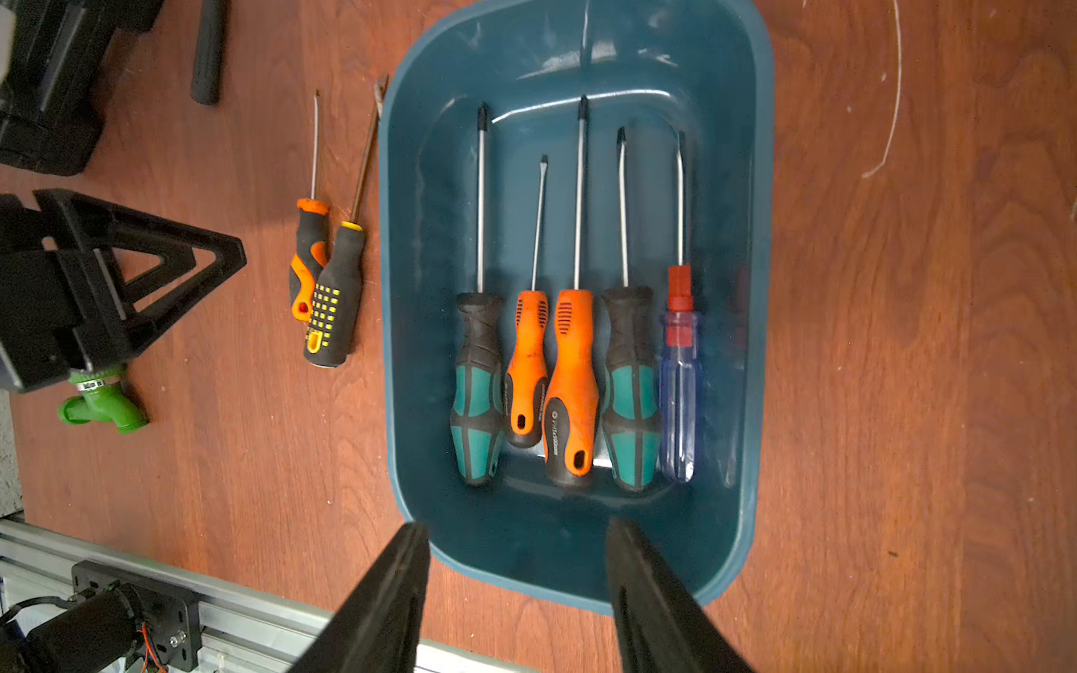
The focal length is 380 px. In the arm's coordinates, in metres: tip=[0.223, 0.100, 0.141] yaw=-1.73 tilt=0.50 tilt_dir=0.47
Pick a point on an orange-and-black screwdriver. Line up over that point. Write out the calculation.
Orange-and-black screwdriver: at (570, 410)
Spot straight below the gripper: (590, 424)
Error right in the image ≈ -0.010 m
Error up in the image ≈ 0.006 m
Image right, in the arm's axes = (cos(yaw), sin(yaw)) = (cos(-1.73), sin(-1.73)) = (-0.159, -0.987)
Image up, in the arm's axes = (-sin(yaw), cos(yaw)) = (0.987, -0.159)
Move = error right × image right + error up × image up = -0.010 × (-0.159, -0.987) + 0.006 × (0.987, -0.159) = (0.008, 0.009) m
New position = tip + move = (0.223, 0.100) + (0.008, 0.009) = (0.231, 0.109) m
Distance to move = √(0.008² + 0.009²) = 0.012 m
Lined up before the move (within 0.02 m)? 0.012 < 0.02, so yes
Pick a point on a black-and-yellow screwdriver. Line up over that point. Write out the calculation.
Black-and-yellow screwdriver: at (338, 288)
Spot straight below the gripper: (590, 424)
Error right in the image ≈ -0.169 m
Error up in the image ≈ 0.067 m
Image right, in the arm's axes = (cos(yaw), sin(yaw)) = (cos(-1.73), sin(-1.73)) = (-0.159, -0.987)
Image up, in the arm's axes = (-sin(yaw), cos(yaw)) = (0.987, -0.159)
Move = error right × image right + error up × image up = -0.169 × (-0.159, -0.987) + 0.067 × (0.987, -0.159) = (0.093, 0.156) m
New position = tip + move = (0.223, 0.100) + (0.093, 0.156) = (0.316, 0.256) m
Distance to move = √(0.093² + 0.156²) = 0.182 m
Lined up before the move (within 0.02 m)? 0.182 ≥ 0.02, so no
